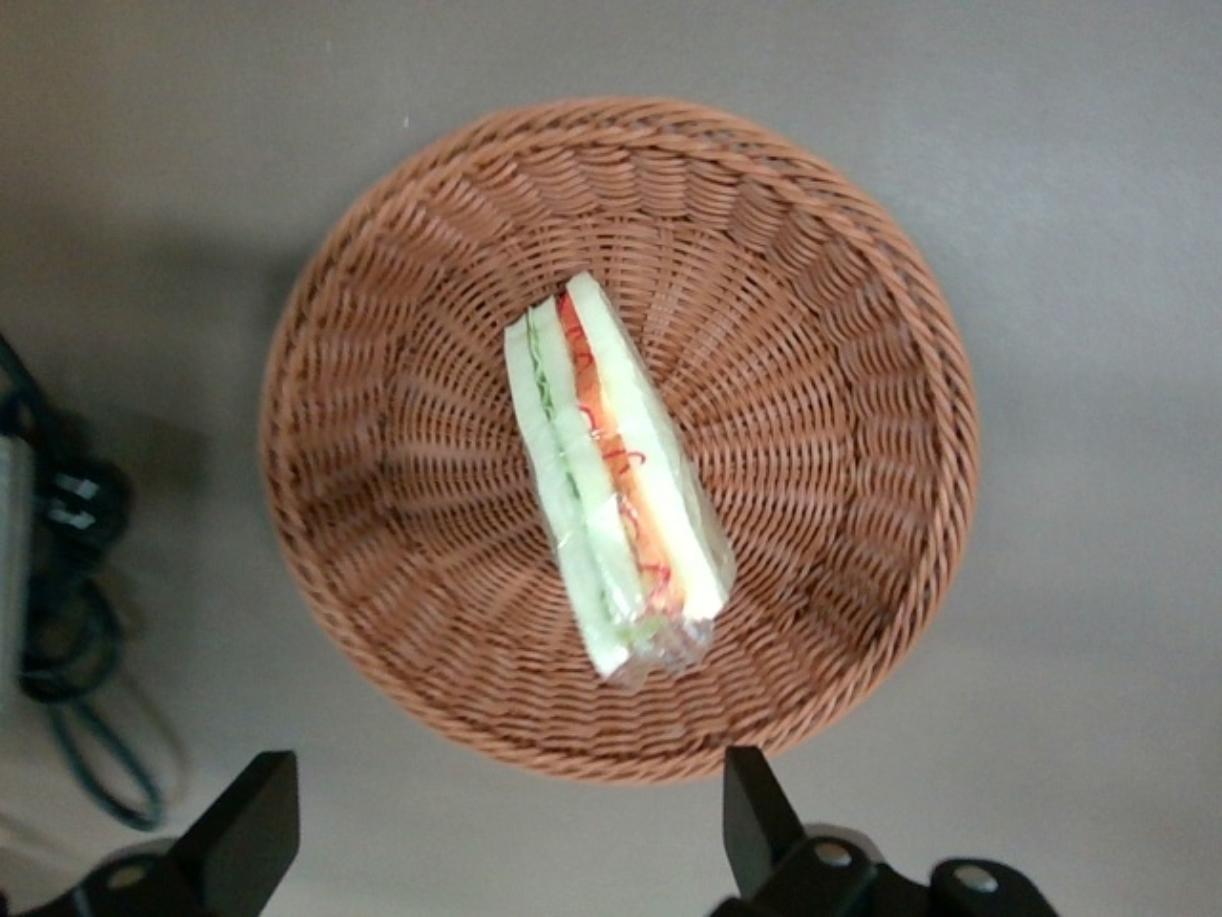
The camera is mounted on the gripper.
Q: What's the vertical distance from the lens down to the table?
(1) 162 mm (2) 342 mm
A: 2
